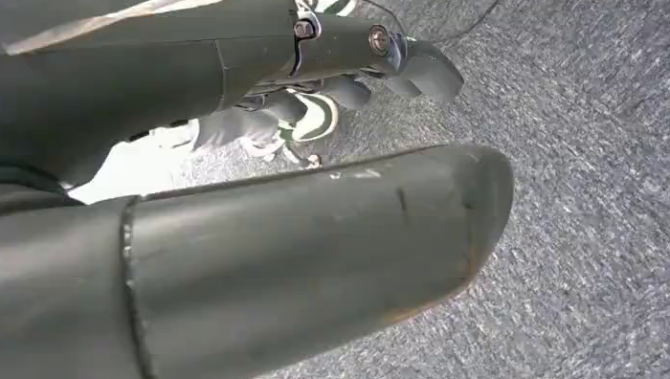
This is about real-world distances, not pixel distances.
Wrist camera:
[request] need distance pixel (x=667, y=142) to pixel (x=545, y=51)
[reply] Approximately 220 millimeters.
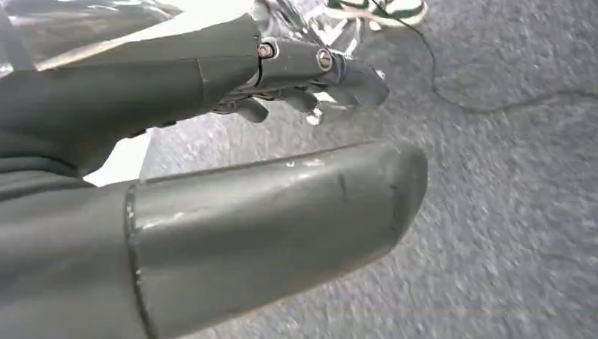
[request] need distance pixel (x=505, y=108) to pixel (x=419, y=251)
[reply] Approximately 330 millimeters.
